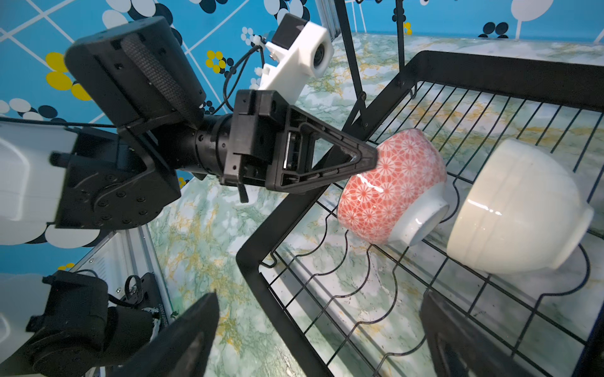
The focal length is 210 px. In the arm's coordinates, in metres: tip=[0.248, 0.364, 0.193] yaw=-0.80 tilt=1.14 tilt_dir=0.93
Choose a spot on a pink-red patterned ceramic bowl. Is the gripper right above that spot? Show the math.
Pink-red patterned ceramic bowl: pixel (389, 186)
Where the gripper would land: (366, 336)
Error right in the picture ≈ 0.046 m
Error up in the picture ≈ 0.085 m
Picture right, in the arm's axes = (cos(yaw), sin(yaw)) = (cos(-0.80), sin(-0.80)) = (0.697, -0.717)
Picture up, in the arm's axes = (-sin(yaw), cos(yaw)) = (0.717, 0.697)
Move = error right × picture right + error up × picture up = 0.046 × (0.697, -0.717) + 0.085 × (0.717, 0.697) = (0.093, 0.026) m
Goal = tip + move = (0.248, 0.364) + (0.093, 0.026) = (0.341, 0.390) m
Length of the move = √(0.093² + 0.026²) = 0.097 m
Lined up (within 0.02 m)? 0.097 ≥ 0.02, so no
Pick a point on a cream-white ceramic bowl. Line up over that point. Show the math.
Cream-white ceramic bowl: pixel (520, 209)
Where the gripper would land: (366, 336)
Error right in the picture ≈ 0.129 m
Error up in the picture ≈ 0.061 m
Picture right, in the arm's axes = (cos(yaw), sin(yaw)) = (cos(-0.80), sin(-0.80)) = (0.697, -0.717)
Picture up, in the arm's axes = (-sin(yaw), cos(yaw)) = (0.717, 0.697)
Move = error right × picture right + error up × picture up = 0.129 × (0.697, -0.717) + 0.061 × (0.717, 0.697) = (0.134, -0.050) m
Goal = tip + move = (0.248, 0.364) + (0.134, -0.050) = (0.382, 0.314) m
Length of the move = √(0.134² + (-0.050)²) = 0.143 m
Lined up already (within 0.02 m)? 0.143 ≥ 0.02, so no
